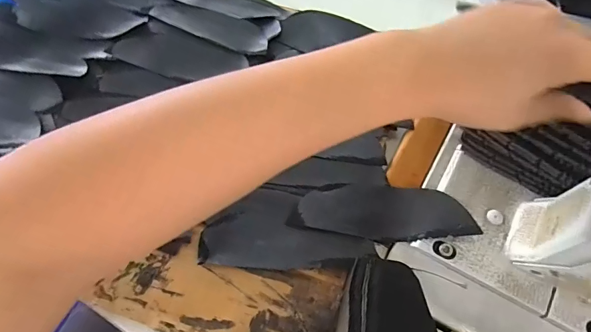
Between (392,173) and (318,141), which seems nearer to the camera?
(318,141)

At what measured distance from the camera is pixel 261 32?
15.93 inches

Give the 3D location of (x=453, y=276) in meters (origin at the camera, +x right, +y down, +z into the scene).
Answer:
(0.119, 0.083, 0.288)

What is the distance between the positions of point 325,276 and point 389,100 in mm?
149

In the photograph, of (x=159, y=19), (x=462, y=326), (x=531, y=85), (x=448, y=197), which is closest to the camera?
(x=531, y=85)

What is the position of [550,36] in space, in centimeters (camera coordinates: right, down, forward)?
(12.4, -6.3, 18.3)

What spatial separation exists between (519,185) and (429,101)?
15.8 centimetres

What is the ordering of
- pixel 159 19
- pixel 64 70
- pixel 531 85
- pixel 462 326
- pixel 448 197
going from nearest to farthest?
1. pixel 531 85
2. pixel 462 326
3. pixel 448 197
4. pixel 64 70
5. pixel 159 19

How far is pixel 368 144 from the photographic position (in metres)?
0.347

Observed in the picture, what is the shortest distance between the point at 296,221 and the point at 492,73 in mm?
176

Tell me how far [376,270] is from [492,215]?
0.109 metres

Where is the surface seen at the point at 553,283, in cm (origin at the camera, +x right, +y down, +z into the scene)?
(18.6, 8.5, 27.3)

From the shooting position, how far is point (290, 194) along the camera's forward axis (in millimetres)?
318

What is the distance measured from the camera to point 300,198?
1.038ft

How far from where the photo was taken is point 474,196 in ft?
0.995

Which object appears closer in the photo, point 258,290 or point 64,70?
point 258,290

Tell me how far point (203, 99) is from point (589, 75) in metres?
0.197

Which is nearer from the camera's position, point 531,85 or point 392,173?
point 531,85

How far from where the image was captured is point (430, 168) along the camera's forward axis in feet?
1.080

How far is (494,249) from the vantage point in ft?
0.938

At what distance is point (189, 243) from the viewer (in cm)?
29.9

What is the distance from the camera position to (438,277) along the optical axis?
28.7 cm
